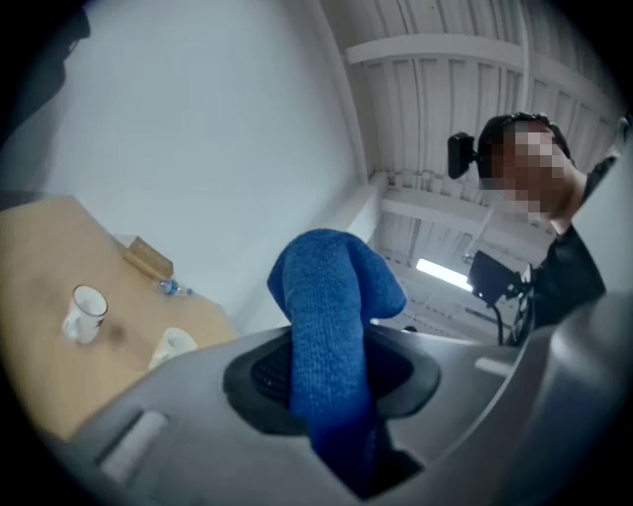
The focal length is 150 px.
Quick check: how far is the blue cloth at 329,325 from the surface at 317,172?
Somewhere around 50.5 in.
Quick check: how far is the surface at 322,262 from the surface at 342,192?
Somewhere around 60.5 in.
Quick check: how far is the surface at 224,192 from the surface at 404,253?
Somewhere around 113.6 in.
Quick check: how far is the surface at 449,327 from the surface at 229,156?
Somewhere around 192.0 in.
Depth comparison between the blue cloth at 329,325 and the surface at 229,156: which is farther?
The surface at 229,156.
